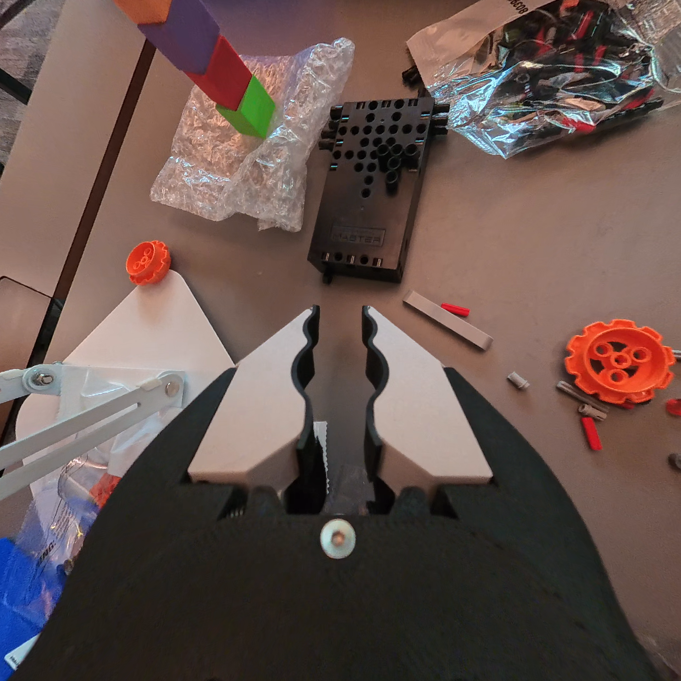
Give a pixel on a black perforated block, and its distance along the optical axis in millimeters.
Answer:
(368, 191), 172 millimeters

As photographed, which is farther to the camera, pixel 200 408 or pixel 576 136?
pixel 576 136

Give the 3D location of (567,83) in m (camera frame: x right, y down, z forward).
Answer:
(0.125, -0.142, 0.158)

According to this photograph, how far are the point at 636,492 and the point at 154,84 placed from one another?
466 mm

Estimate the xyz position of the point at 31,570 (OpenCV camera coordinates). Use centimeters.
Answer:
(-22.0, 16.4, 20.3)

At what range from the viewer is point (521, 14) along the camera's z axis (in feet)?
0.55

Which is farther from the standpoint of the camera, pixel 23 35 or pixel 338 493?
pixel 23 35

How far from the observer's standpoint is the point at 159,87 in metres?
0.27

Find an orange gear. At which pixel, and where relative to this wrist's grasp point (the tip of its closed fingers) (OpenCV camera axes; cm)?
[619,365], offset (13.2, 2.7, -1.6)

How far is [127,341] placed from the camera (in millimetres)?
239

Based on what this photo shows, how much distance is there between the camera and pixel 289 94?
0.18 metres

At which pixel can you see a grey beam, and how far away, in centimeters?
(448,321), 16.5 centimeters

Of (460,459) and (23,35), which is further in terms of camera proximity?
(23,35)

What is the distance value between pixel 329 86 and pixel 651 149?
18.6 cm

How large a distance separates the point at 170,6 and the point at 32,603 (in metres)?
0.37

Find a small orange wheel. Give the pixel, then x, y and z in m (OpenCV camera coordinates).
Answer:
[147,262], at (-0.154, -0.062, 0.229)

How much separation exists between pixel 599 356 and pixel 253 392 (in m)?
0.16

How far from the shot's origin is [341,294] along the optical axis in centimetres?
19.4

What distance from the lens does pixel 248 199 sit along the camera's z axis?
184mm

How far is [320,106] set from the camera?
0.604 ft

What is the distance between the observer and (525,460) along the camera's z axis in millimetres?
66
